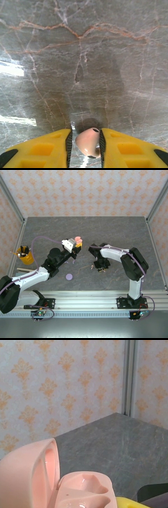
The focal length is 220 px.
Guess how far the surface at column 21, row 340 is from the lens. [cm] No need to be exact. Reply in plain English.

The depth is 54 centimeters.

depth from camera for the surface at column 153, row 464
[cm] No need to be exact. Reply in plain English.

55 centimeters, roughly.

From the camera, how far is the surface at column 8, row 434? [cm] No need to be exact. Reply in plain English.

I'd estimate 58 centimeters.

